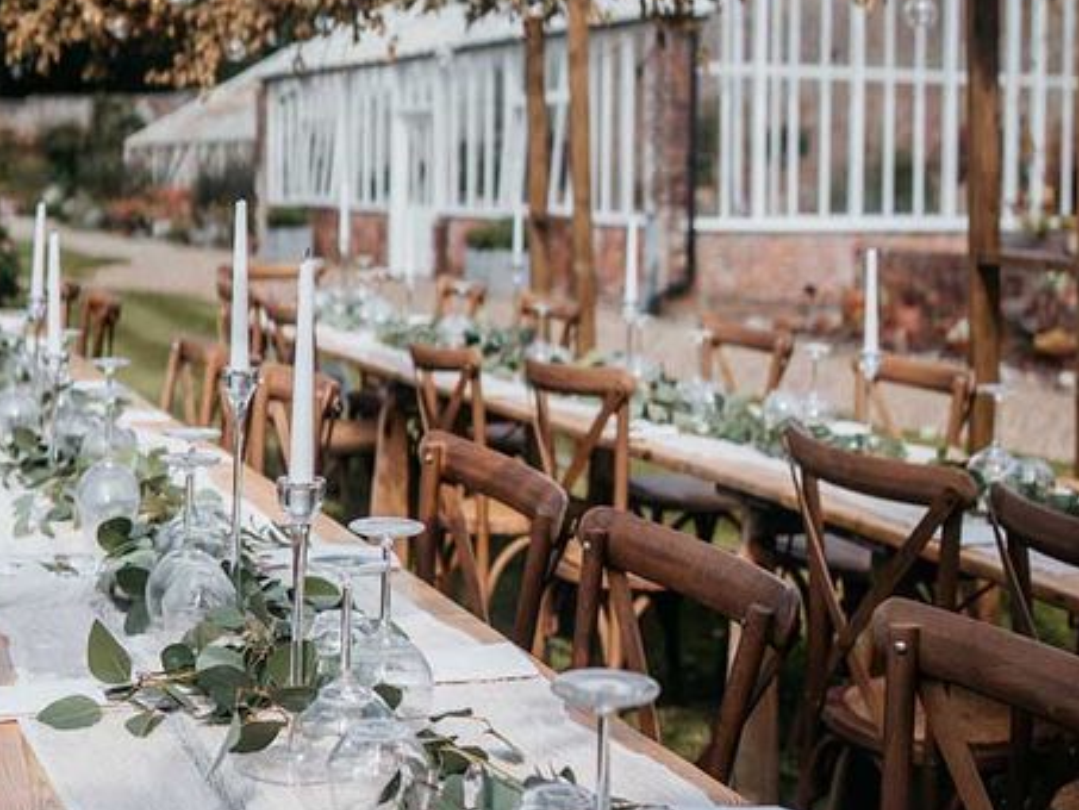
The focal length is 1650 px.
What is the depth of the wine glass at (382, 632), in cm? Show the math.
Edge pixels: (390, 517), (394, 711)
True span ~ 23.2 cm
Apparent span = sqrt((394 - 390)**2 + (711 - 517)**2) = 194 px
Distance from the camera = focal length * true span / apparent span = 1650 * 23.2 / 194 = 197.3 cm
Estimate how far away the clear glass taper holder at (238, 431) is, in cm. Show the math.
Edge pixels: (238, 362), (238, 592)
True span ~ 34.7 cm
Apparent span = 592 - 362 = 230 px
Distance from the camera = focal length * true span / apparent span = 1650 * 34.7 / 230 = 248.9 cm
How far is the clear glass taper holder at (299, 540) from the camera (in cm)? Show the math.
Edge pixels: (301, 477), (301, 687)
True span ~ 25.7 cm
Apparent span = 687 - 477 = 210 px
Distance from the camera = focal length * true span / apparent span = 1650 * 25.7 / 210 = 201.9 cm
